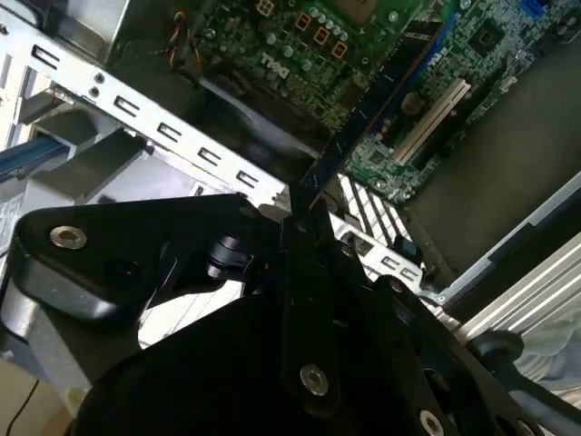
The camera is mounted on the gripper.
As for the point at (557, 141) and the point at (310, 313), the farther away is the point at (557, 141).
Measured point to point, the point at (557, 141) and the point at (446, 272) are 4.7 inches apart.
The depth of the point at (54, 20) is 6.3 inches.
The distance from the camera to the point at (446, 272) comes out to 10.6 inches.
